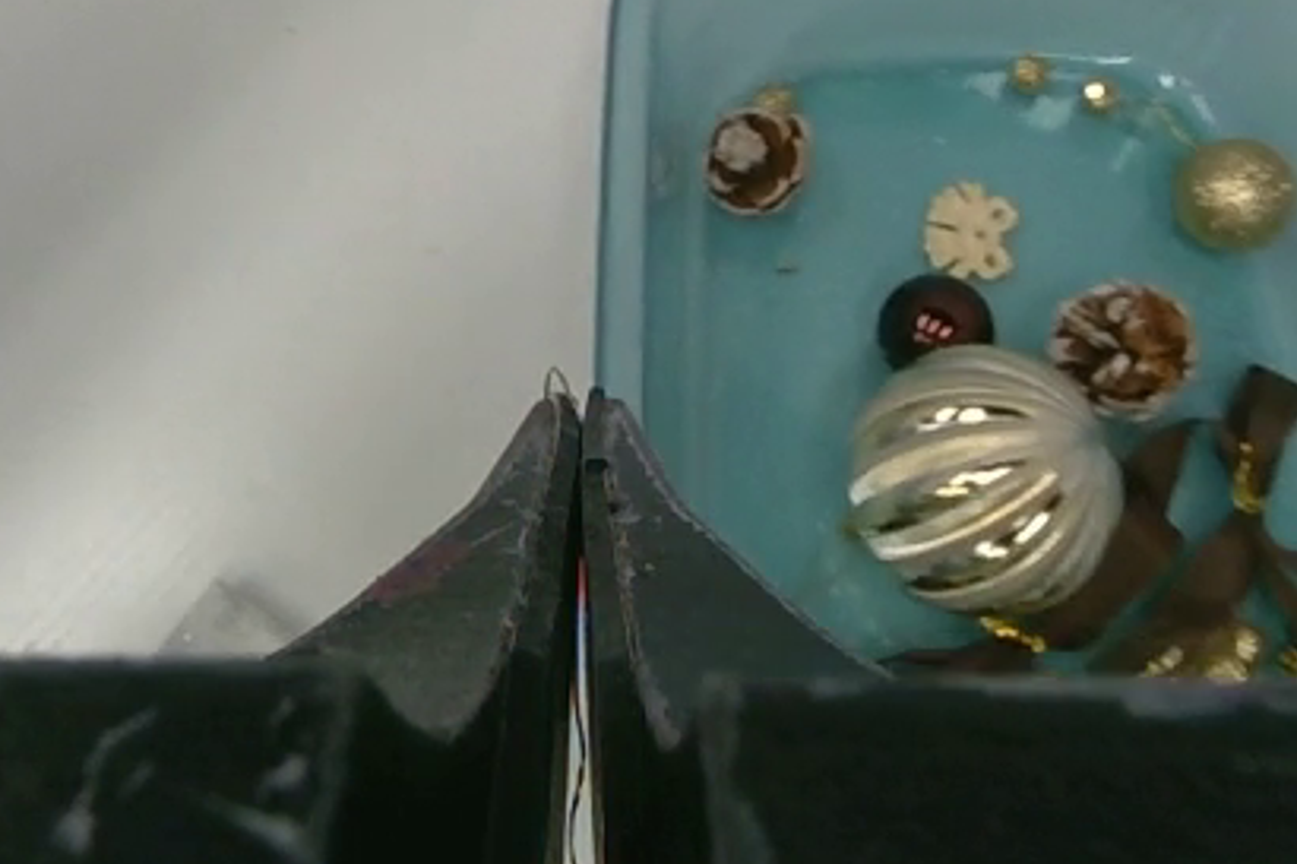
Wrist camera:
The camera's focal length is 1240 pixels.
The way the teal tray near (650,125) must go, vertically in the frame, to land at the silver ball near (982,473) is down.
Vertical direction of the silver ball near (982,473) from the gold ball near (1232,188) in the frame: down
The gold ball near (1232,188) sits, compared with the silver ball near (982,473), to the right in the photo.
Since the teal tray near (650,125) won't move, the silver ball near (982,473) must go to the left in the image to meet it.
